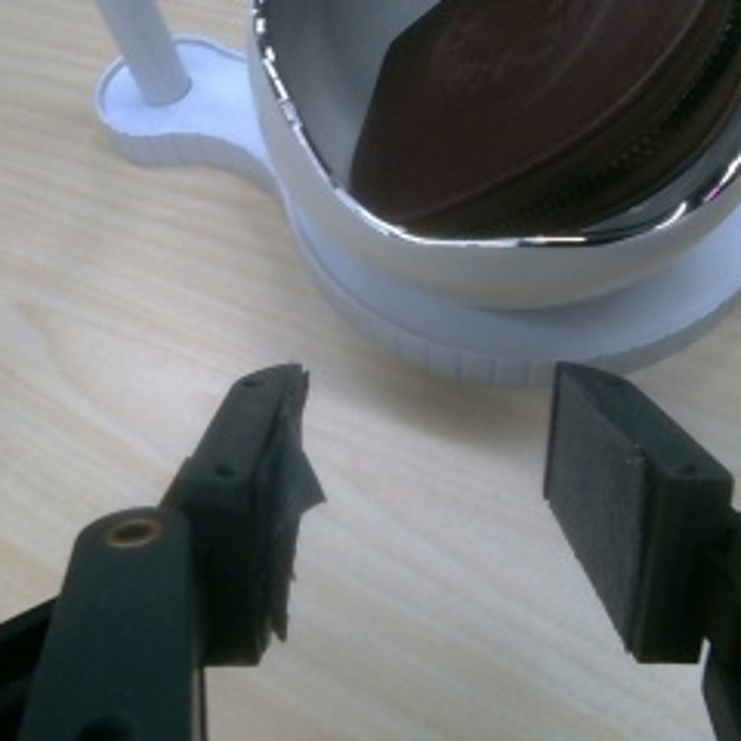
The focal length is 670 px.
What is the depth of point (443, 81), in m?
0.17
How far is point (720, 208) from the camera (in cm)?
14.6
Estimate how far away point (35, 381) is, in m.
0.23
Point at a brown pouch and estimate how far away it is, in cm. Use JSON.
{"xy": [551, 100], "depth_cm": 14.3}
